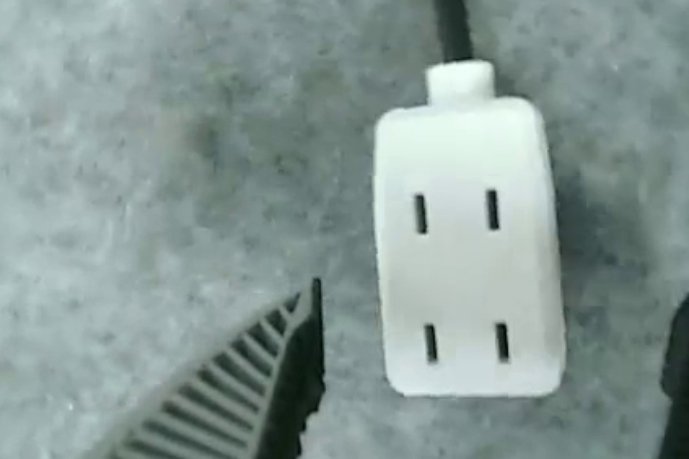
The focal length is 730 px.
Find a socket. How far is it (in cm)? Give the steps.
Position in the image: (466, 249)
Opposite edges: (454, 61), (478, 396)
Apparent size = sqrt((478 - 454)^2 + (396 - 61)^2) = 336 px
Real size: about 5.4 cm
Depth = focal length * real size / apparent size = 730 * 5.4 / 336 = 11.7 cm
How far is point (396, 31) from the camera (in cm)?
14.0
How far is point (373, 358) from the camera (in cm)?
15.0
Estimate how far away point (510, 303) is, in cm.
11.3
